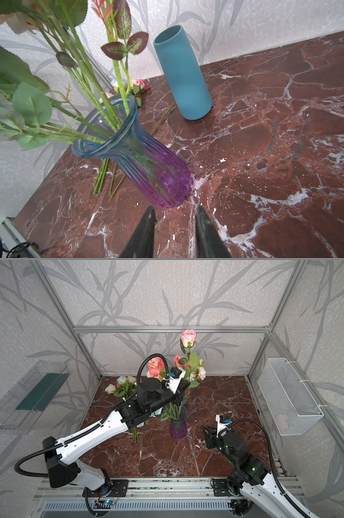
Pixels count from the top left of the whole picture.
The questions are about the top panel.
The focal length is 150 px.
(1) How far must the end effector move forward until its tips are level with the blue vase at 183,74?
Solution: About 288 mm
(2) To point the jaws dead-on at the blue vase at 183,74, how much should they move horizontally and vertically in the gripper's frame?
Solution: Right by 28 mm; up by 45 mm
